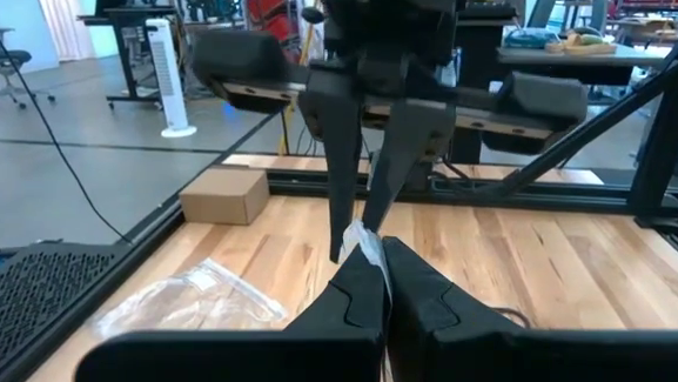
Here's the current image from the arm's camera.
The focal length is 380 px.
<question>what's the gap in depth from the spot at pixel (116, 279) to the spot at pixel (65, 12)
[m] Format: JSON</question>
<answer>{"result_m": 4.31}</answer>
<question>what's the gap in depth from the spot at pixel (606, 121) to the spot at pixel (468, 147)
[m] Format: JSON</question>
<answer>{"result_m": 0.39}</answer>
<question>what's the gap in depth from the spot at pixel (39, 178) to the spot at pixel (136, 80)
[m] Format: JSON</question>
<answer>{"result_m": 1.59}</answer>
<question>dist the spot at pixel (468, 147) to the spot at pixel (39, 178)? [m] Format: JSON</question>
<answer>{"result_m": 3.01}</answer>
